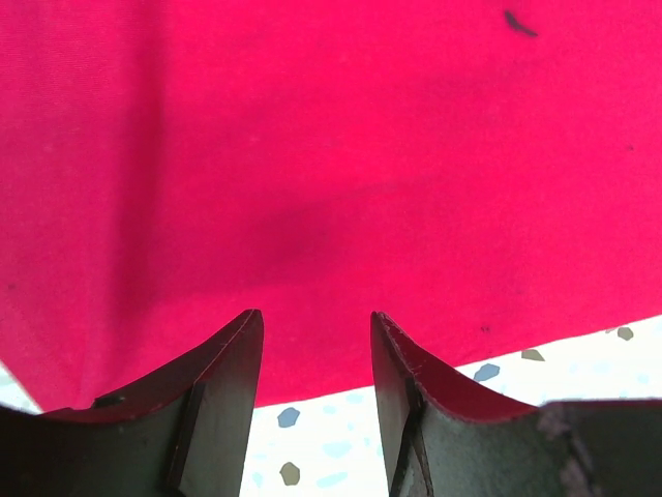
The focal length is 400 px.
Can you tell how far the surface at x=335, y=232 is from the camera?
About 19.6 cm.
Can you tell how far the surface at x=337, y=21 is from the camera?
About 16.3 cm.
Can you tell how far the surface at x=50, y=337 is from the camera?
About 19.4 cm.
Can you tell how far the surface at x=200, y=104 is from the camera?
About 16.7 cm.
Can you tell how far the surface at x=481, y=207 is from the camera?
About 20.2 cm.
